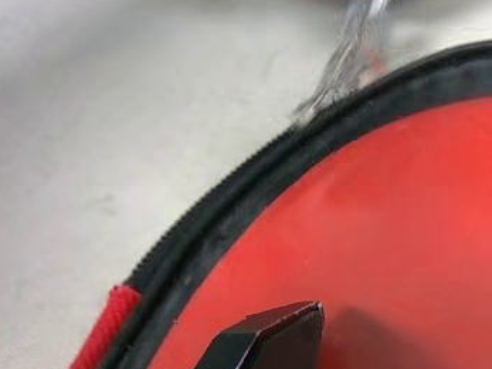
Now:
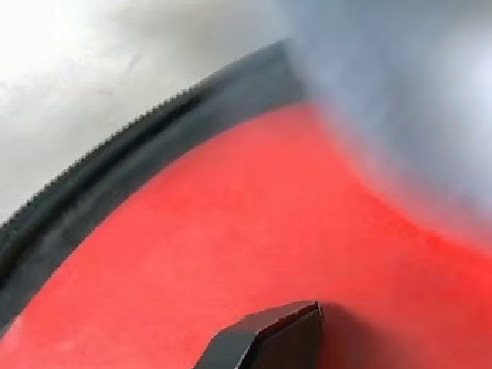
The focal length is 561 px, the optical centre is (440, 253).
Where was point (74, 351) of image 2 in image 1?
hidden
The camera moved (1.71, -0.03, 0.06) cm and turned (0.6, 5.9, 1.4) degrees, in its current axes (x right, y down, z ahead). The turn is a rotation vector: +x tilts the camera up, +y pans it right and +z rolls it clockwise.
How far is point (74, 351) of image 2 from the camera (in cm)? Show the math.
Same point in image 1: hidden, so can't triangulate
Depth by eye: about 9.9 cm
